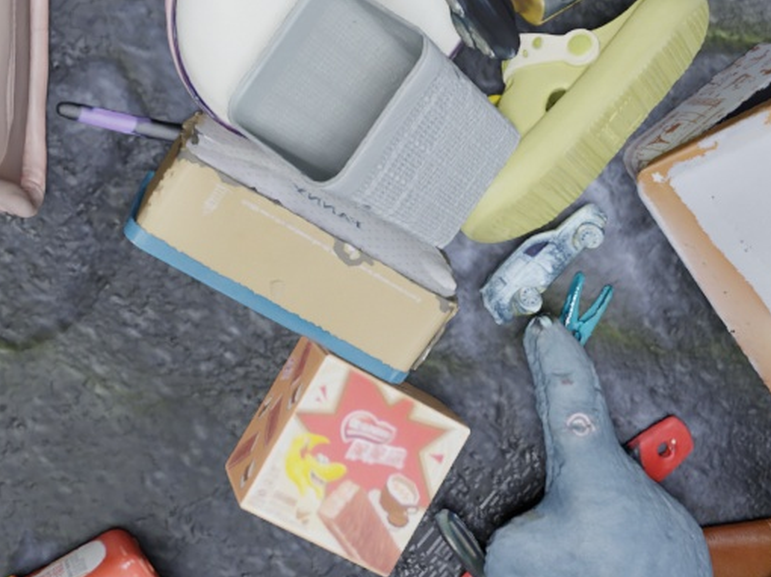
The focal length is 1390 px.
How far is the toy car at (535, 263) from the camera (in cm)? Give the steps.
Endpoints: (597, 205), (493, 317)
Real size ≈ 9.0 cm
Size in pixels = √((597 − 493)² + (317 − 205)²) = 153 px
Depth = focal length × real size ÷ size in pixels = 1390 × 9.0 ÷ 153 = 81.8 cm
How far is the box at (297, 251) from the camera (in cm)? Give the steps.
Endpoints: (153, 173), (421, 362)
Real size ≈ 17.5 cm
Size in pixels = √((421 − 153)² + (362 − 173)²) = 328 px
Depth = focal length × real size ÷ size in pixels = 1390 × 17.5 ÷ 328 = 74.2 cm
